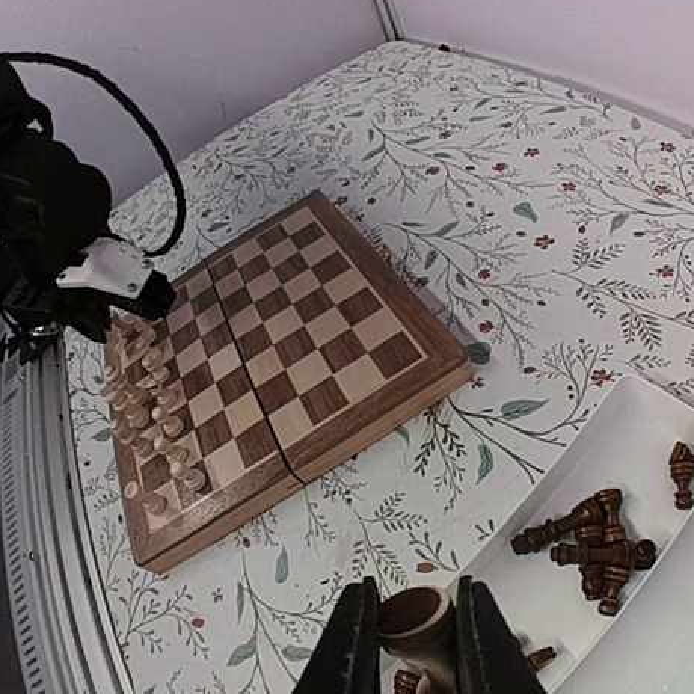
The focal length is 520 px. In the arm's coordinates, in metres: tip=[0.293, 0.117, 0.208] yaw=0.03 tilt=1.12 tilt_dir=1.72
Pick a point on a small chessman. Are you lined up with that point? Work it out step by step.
Small chessman: pixel (415, 623)
Going straight down, the gripper lands at: (507, 651)
Error right in the picture ≈ 0.002 m
Error up in the picture ≈ -0.005 m (measured in the arm's xy plane; from this camera angle, the point appears above the landing spot)
Picture right, in the arm's axes = (cos(yaw), sin(yaw)) = (cos(0.03), sin(0.03)) = (1.000, 0.030)
Picture up, in the arm's axes = (-sin(yaw), cos(yaw)) = (-0.030, 1.000)
Move = error right × picture right + error up × picture up = 0.002 × (1.000, 0.030) + (-0.005) × (-0.030, 1.000) = (0.002, -0.005) m
New position = tip + move = (0.293, 0.117) + (0.002, -0.005) = (0.295, 0.112) m
Length of the move = √(0.002² + (-0.005)²) = 0.005 m
Lined up (within 0.02 m)? 0.005 < 0.02, so yes
